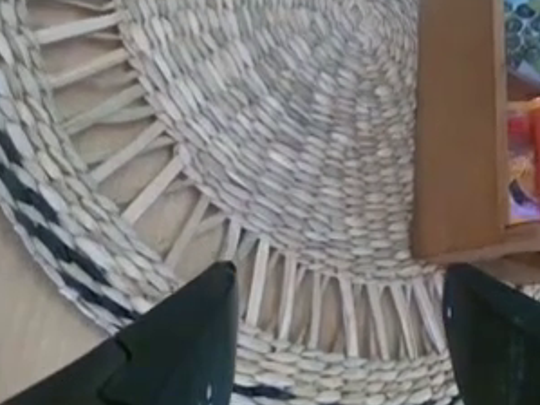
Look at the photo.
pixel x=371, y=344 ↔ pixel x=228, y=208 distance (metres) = 0.08
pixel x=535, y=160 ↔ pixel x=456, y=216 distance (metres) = 0.04
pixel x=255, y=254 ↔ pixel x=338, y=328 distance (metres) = 0.05
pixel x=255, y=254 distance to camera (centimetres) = 23
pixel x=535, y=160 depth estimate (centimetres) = 25
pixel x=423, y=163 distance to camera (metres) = 0.28
